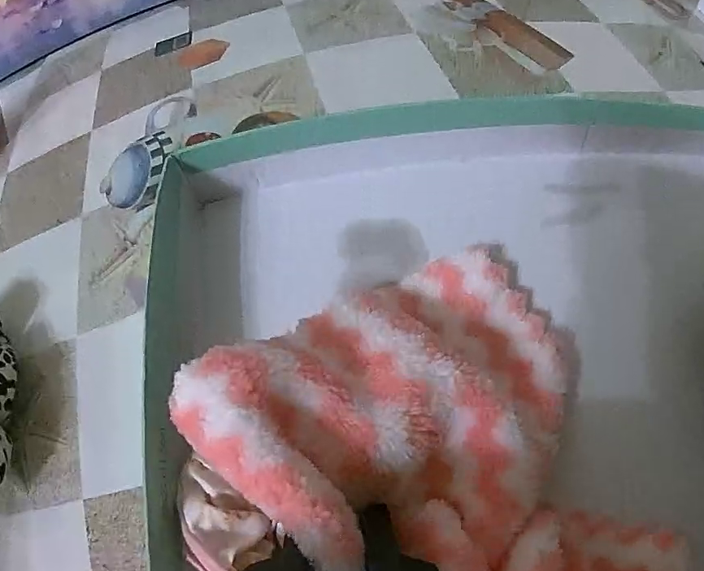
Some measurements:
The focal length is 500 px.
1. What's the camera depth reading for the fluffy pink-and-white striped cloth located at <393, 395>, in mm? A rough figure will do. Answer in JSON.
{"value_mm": 116}
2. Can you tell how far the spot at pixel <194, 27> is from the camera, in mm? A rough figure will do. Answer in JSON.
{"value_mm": 292}
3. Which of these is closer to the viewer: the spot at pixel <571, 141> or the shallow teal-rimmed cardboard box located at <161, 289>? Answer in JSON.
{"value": "shallow teal-rimmed cardboard box located at <161, 289>"}
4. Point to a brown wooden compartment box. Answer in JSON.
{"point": null}
